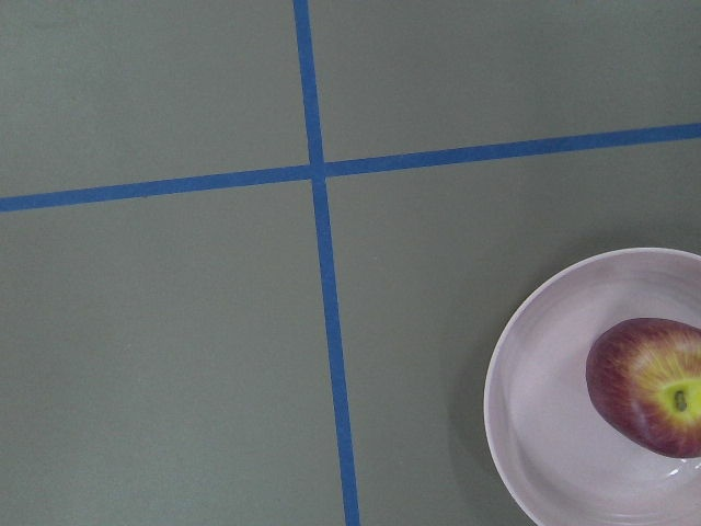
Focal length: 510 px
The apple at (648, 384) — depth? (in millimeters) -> About 273 mm.
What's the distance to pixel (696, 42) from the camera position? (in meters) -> 0.336 m or so.
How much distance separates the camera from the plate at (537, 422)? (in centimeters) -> 34.2 cm or so.
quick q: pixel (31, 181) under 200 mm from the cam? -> No.
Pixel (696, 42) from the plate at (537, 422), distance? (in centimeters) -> My estimate is 27.5 cm.
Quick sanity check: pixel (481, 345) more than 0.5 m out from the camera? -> No.
